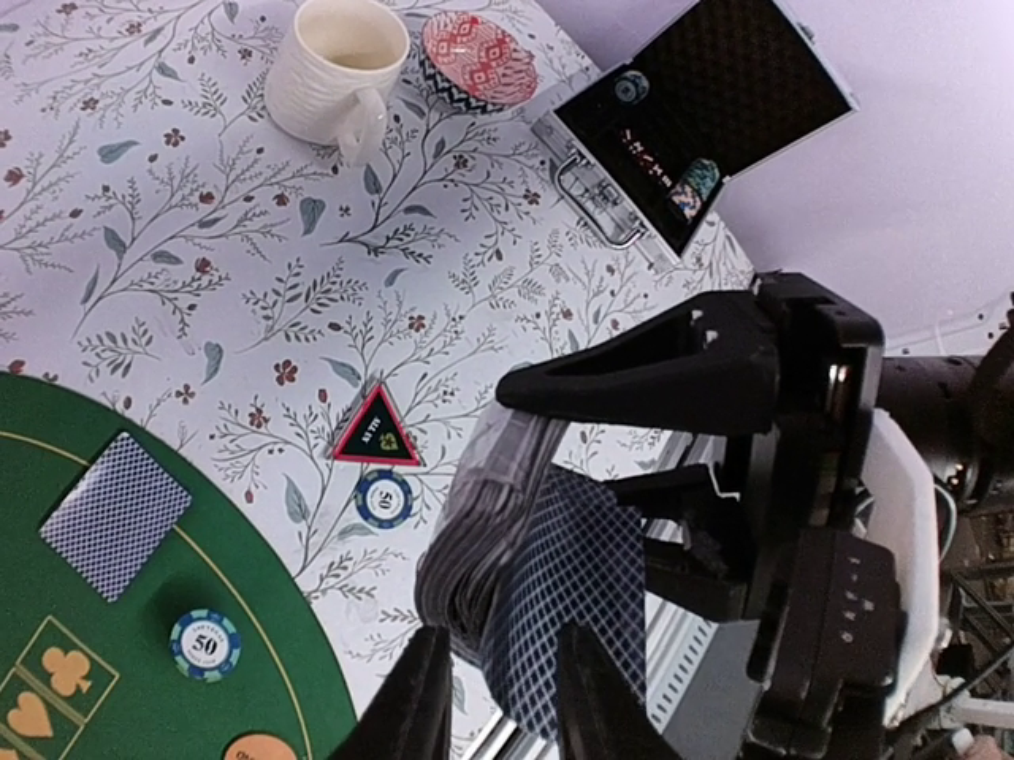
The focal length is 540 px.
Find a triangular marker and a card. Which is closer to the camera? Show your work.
Triangular marker: at (374, 439), depth: about 35.3 cm
Card: at (111, 523), depth: about 25.1 cm
Compare the depths: 25.1 < 35.3
Answer: card
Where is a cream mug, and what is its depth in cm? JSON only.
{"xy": [333, 78], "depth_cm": 31.7}
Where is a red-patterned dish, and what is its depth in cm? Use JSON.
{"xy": [477, 64], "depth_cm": 46.9}
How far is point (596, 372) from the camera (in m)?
0.161
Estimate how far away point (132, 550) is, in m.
0.252
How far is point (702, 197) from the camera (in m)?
0.572
